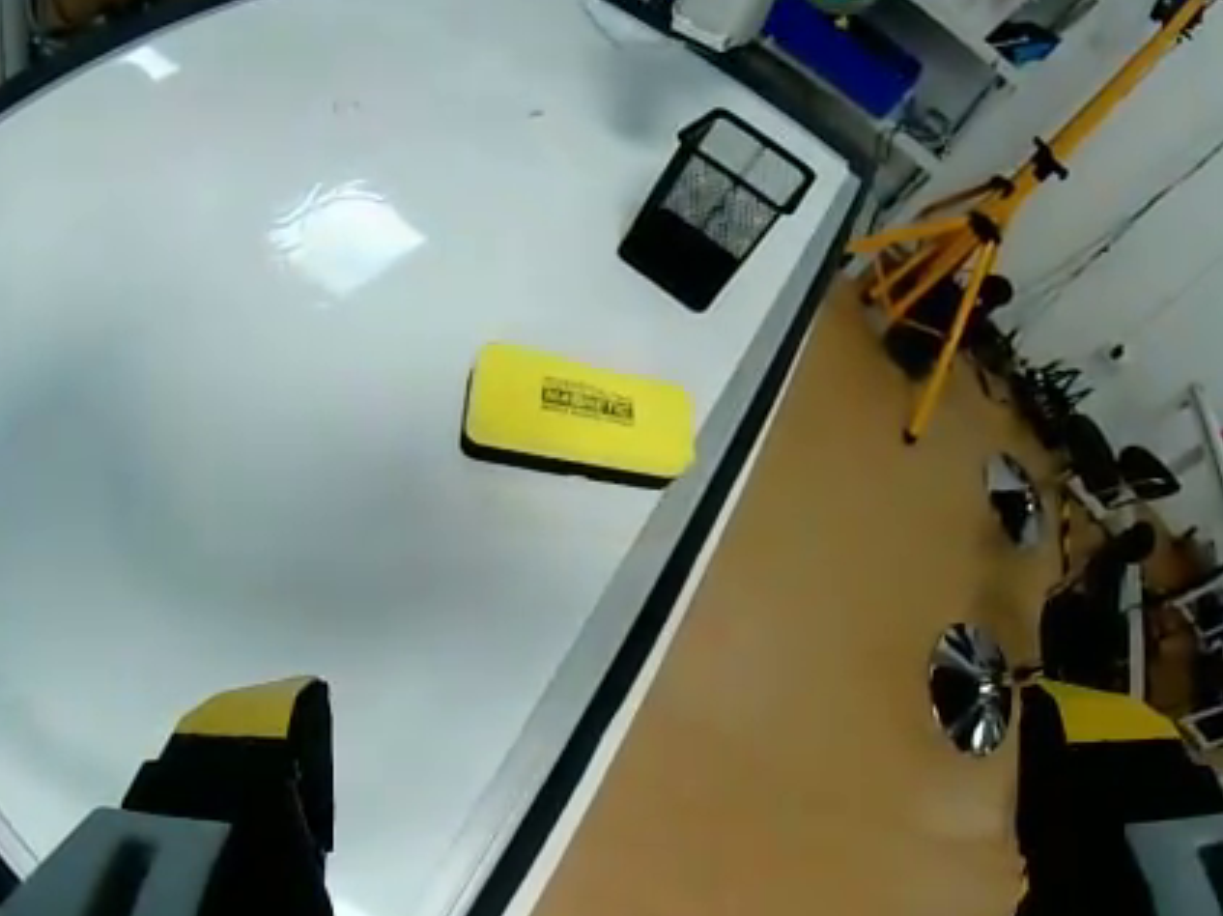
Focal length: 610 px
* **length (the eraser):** 10.9 cm.
